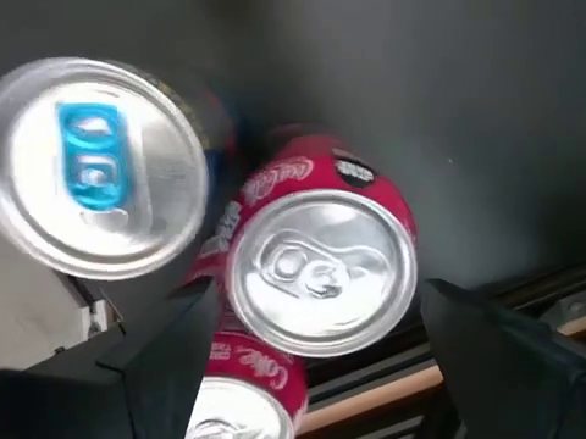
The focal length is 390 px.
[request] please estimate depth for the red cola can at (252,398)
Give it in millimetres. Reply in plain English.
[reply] The z-distance from the camera to the red cola can at (252,398) is 134 millimetres.
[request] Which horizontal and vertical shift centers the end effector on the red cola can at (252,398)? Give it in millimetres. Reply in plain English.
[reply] The in-plane displacement between the gripper axis and the red cola can at (252,398) amounts to 21 millimetres left and 47 millimetres down.
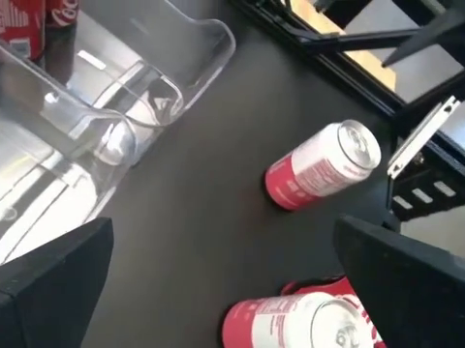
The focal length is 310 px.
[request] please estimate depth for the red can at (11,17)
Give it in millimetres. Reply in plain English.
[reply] The z-distance from the camera to the red can at (11,17) is 266 millimetres.
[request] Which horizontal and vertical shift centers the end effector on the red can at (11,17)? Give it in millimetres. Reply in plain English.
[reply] The in-plane displacement between the gripper axis and the red can at (11,17) amounts to 167 millimetres left and 94 millimetres up.
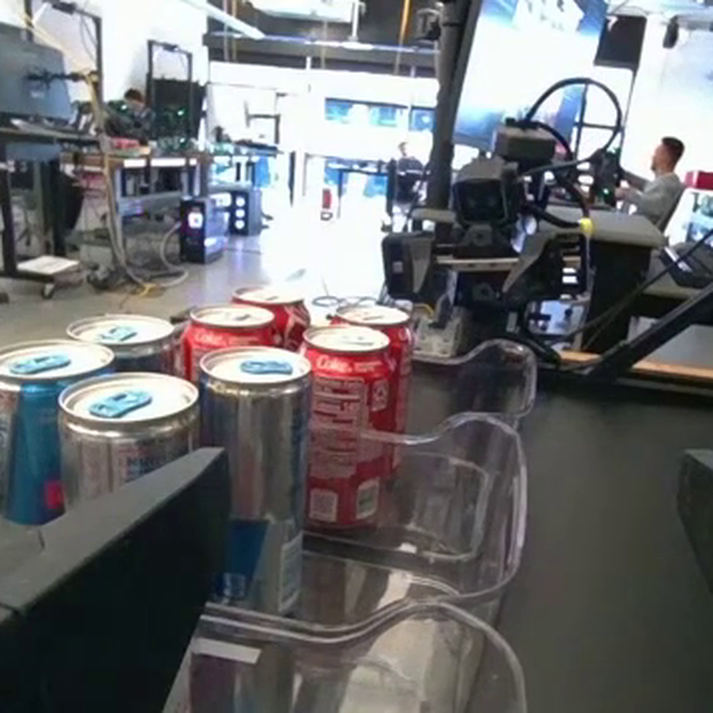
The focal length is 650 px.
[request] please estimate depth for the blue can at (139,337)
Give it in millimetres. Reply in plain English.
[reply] The z-distance from the camera to the blue can at (139,337) is 341 millimetres.
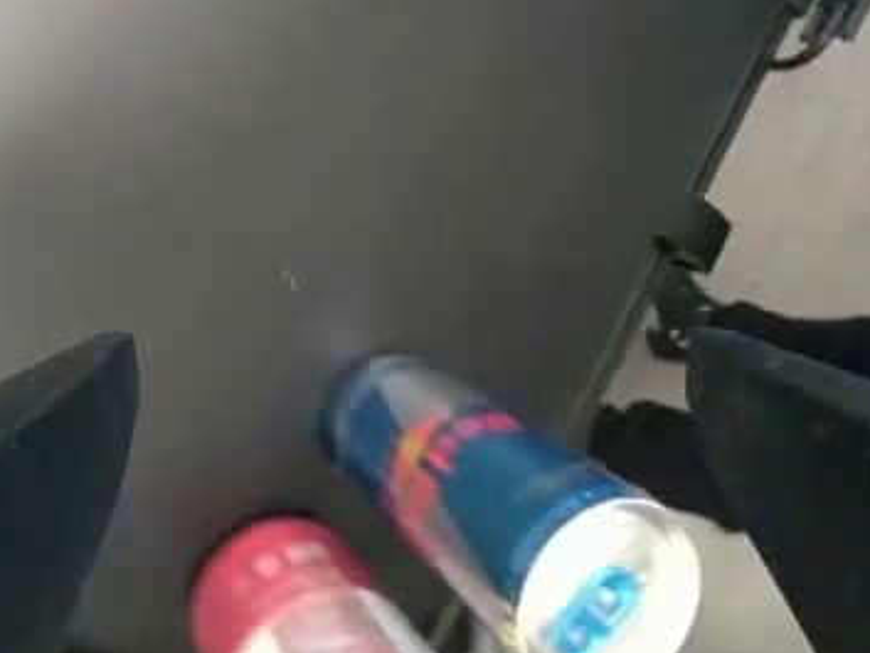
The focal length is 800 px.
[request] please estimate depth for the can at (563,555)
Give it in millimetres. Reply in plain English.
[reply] The z-distance from the camera to the can at (563,555) is 181 millimetres.
